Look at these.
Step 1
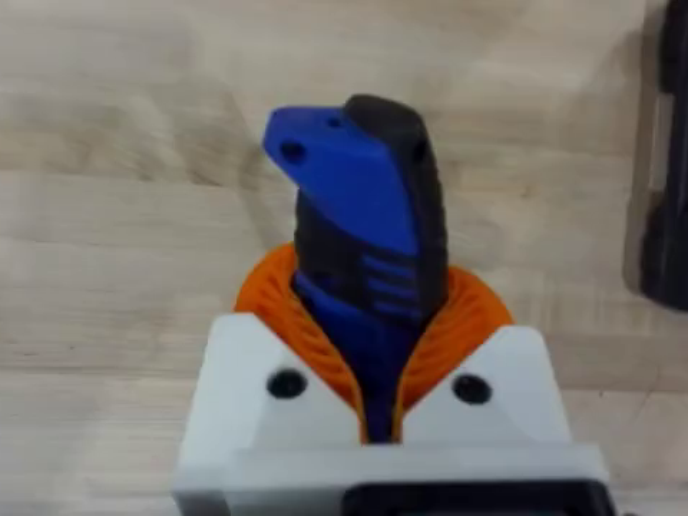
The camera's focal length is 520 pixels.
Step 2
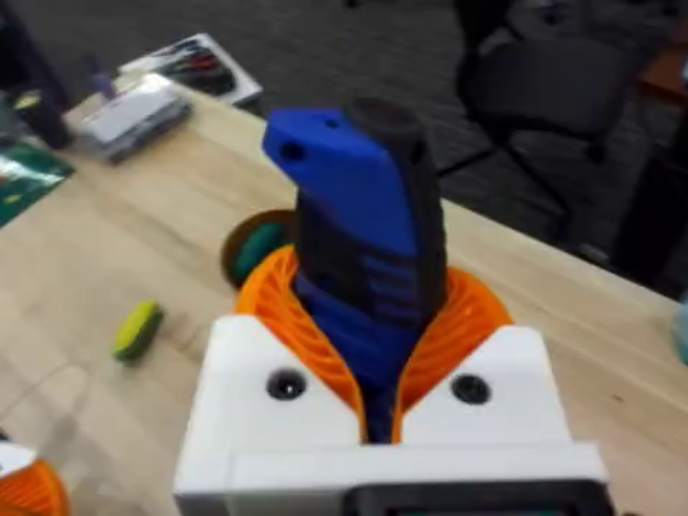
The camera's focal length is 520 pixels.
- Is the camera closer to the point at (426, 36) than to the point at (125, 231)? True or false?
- false
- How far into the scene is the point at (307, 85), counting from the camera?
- 263.2 cm from the camera.
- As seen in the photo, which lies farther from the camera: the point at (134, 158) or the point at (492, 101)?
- The point at (492, 101).
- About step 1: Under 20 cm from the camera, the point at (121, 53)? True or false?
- false
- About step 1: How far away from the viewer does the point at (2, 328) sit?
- Maybe 36.0 cm.
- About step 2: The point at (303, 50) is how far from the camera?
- Roughly 283.3 cm.
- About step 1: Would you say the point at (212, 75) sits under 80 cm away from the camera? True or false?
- true
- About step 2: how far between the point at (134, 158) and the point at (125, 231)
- It comes to 17.6 cm.
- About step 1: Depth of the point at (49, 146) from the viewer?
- About 34.6 cm from the camera.
